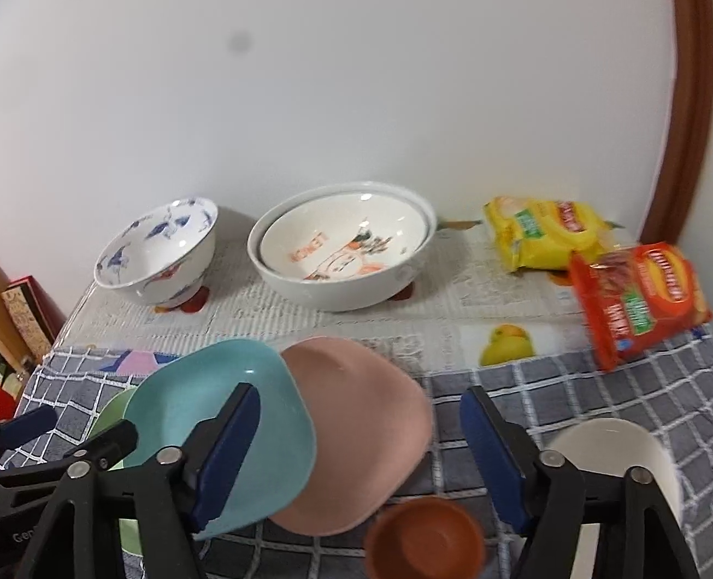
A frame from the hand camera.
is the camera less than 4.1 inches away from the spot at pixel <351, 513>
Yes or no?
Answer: No
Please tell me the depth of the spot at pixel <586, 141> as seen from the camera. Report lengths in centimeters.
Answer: 36.1 centimeters
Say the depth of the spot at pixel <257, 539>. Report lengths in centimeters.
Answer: 18.1 centimeters
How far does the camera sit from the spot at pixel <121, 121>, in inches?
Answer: 13.6 inches
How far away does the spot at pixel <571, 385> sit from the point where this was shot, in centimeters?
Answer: 23.5 centimeters
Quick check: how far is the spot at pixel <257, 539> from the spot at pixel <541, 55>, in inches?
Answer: 22.3 inches
